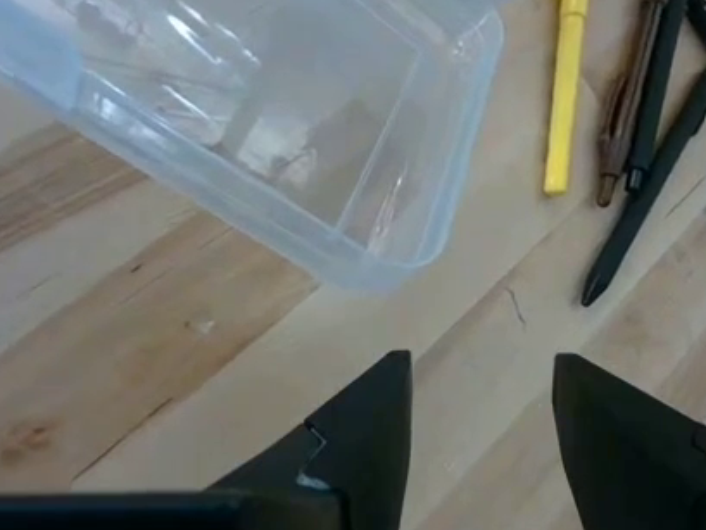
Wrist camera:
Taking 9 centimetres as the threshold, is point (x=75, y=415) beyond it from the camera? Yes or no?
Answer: Yes.
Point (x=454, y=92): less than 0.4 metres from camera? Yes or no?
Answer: Yes.
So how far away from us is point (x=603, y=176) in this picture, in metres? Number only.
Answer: 0.227
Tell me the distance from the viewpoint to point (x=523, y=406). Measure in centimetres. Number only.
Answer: 21.5
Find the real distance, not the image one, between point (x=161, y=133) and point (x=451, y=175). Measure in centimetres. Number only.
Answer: 10.0
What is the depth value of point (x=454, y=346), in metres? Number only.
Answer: 0.208
